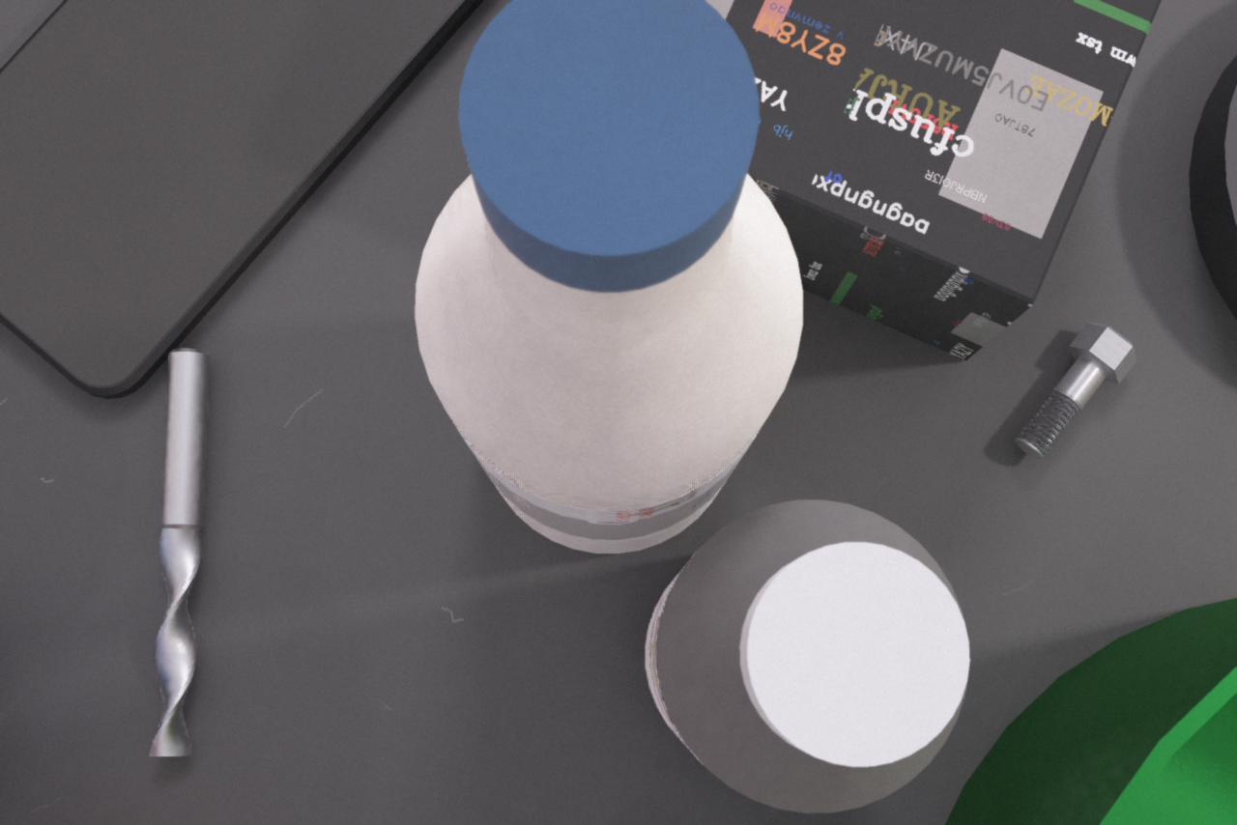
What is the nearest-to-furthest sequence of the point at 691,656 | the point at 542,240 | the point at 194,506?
the point at 542,240 → the point at 691,656 → the point at 194,506

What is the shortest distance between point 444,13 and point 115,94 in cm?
8.0

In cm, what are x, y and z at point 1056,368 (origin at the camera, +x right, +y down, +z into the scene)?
(10.4, -1.0, 39.9)

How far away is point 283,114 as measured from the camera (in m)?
0.398

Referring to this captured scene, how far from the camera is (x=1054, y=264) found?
402mm

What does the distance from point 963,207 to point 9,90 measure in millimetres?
225

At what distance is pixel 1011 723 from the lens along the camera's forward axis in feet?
1.265

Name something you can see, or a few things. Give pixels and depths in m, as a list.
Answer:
- bolt (1078,384): 0.388 m

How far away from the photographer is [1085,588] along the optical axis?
15.40 inches

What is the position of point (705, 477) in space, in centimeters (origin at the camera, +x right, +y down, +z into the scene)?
(1.4, 1.0, 26.8)

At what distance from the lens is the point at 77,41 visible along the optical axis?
1.314 ft

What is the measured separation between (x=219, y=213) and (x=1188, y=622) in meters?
0.236

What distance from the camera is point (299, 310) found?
40.0 centimetres

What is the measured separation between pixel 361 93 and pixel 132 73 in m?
0.055

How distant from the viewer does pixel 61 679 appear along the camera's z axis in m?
0.387

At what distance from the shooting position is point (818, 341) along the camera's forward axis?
399mm

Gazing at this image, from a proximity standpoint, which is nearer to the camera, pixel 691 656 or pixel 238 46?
pixel 691 656

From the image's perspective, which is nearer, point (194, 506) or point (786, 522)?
point (786, 522)
